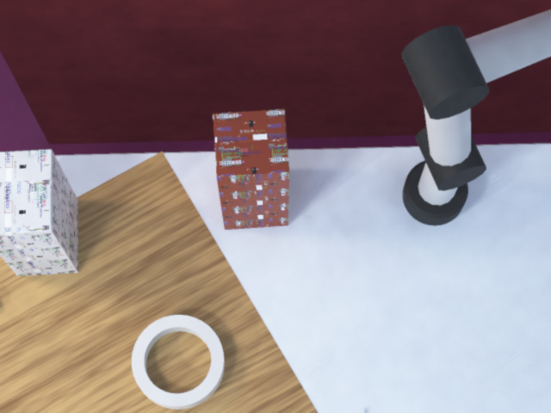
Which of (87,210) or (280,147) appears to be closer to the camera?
(280,147)

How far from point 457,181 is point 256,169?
0.22 m

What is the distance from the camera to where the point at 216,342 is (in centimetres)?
131.4

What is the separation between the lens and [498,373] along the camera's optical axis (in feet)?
4.35

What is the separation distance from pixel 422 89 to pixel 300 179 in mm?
413

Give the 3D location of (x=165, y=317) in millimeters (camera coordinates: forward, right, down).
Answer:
(1323, -125, 127)

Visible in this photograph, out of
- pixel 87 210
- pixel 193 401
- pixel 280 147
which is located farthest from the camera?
pixel 87 210

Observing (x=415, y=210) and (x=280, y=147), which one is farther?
(x=415, y=210)

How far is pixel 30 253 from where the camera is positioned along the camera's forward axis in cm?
127.6

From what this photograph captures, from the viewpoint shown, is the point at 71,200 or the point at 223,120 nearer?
the point at 223,120

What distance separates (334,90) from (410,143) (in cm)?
25.1

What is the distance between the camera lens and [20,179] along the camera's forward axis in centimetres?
121.9

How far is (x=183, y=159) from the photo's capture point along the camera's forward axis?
1.41 meters

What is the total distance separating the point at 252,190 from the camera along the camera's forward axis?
4.098 feet

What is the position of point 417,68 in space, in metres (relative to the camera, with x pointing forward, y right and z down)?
(1.004, 0.123, -0.120)

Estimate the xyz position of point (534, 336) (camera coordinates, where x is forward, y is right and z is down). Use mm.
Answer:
(1340, 299, 151)

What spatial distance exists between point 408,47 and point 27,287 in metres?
0.58

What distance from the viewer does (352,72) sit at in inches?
70.95

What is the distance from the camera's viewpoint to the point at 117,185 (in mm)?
1398

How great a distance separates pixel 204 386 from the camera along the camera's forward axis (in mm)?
1298

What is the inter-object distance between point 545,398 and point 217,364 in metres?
0.38

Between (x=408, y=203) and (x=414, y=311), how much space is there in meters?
0.13

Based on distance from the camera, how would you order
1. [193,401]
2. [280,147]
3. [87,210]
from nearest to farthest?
1. [280,147]
2. [193,401]
3. [87,210]
